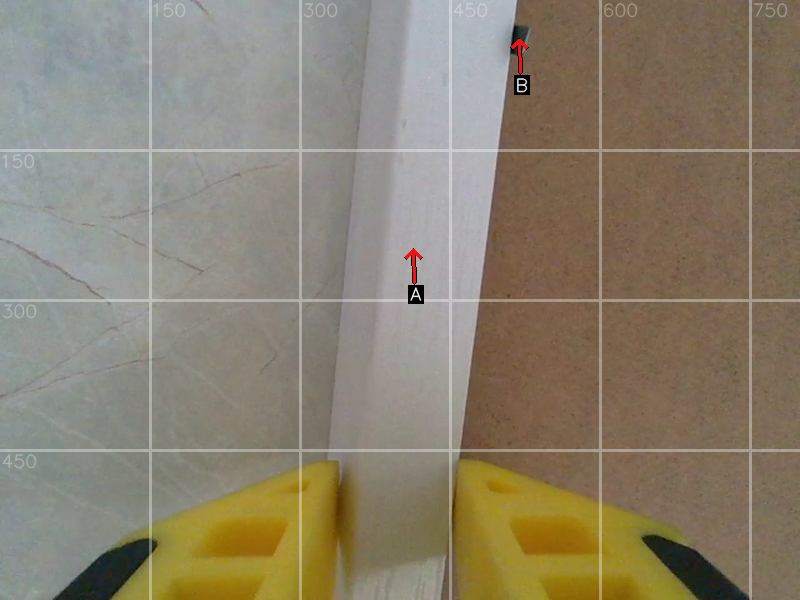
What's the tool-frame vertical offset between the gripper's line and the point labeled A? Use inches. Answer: up: 1.8 in
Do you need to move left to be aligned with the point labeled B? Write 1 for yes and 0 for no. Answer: 0
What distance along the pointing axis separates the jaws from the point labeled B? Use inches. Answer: 0.8 in
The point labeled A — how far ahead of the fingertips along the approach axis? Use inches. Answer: 0.2 in
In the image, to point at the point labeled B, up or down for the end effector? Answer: up
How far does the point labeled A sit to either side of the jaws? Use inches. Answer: right: 0.1 in
